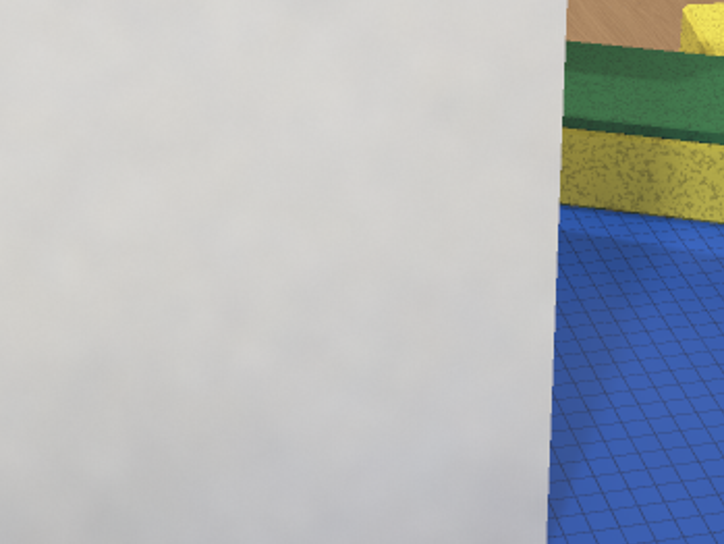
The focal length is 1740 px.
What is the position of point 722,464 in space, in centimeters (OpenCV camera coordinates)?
(10.8, 5.7, 51.5)

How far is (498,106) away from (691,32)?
349mm

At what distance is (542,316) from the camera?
44.1 centimetres

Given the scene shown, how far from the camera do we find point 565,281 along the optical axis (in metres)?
0.61

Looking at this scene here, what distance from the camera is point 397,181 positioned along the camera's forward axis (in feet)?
1.38

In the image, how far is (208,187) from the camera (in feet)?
1.37

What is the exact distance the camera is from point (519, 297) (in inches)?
17.26

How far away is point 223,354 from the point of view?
1.452 feet

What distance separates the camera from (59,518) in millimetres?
465

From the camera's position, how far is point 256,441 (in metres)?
0.46

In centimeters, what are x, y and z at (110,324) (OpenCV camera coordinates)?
(-6.2, 1.3, 43.7)
